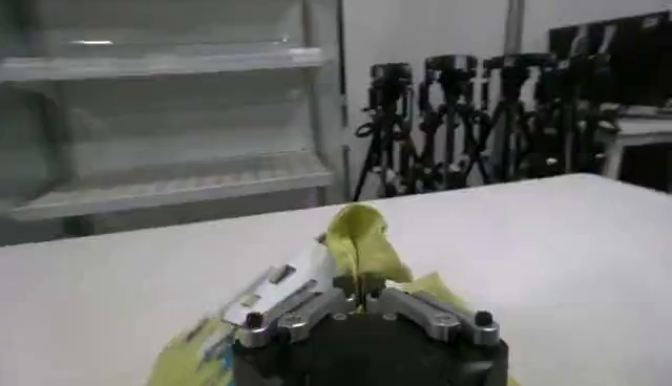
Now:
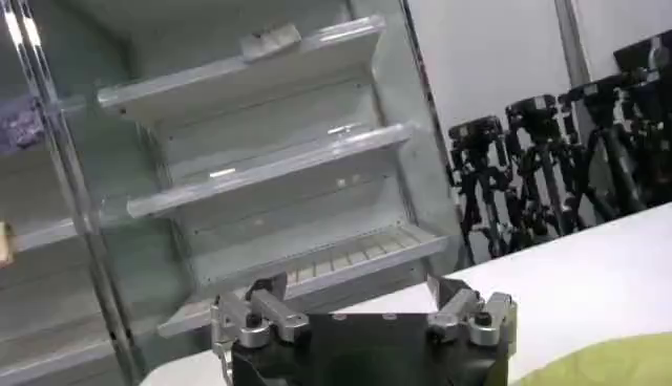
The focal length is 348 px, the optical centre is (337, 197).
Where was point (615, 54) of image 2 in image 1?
[550, 31]
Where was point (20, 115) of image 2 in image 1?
out of view
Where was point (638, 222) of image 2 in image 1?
[471, 195]
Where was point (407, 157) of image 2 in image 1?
[321, 85]
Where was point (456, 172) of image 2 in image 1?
[370, 111]
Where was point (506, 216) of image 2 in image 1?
[398, 165]
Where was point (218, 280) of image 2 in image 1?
[99, 173]
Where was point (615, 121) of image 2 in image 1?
[520, 98]
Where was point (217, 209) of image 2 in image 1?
[106, 94]
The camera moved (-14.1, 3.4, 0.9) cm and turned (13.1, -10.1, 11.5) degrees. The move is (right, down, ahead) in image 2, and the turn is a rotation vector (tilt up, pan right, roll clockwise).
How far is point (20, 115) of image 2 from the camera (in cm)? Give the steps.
Match in image 1: out of view, so can't triangulate
Depth by eye ≈ 108.5 cm
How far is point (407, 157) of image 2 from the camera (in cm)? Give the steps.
Match in image 1: (321, 85)
Lens distortion: small
Corrected for the turn = (321, 85) rotated by (-13.1, 10.1, -11.5) degrees = (368, 167)
Parallax in x = 368 - 407 = -39 px
Pixels from centre = 368 - 337 = 31 px
Depth = (focal length * move right - pixels from centre * move ahead) / parallax = (348 * (-14.1) - 31 * 0.9) / (-39) = (-4906.8 - 27.9) / (-39) = -4934.7 / (-39) = 126.5 cm
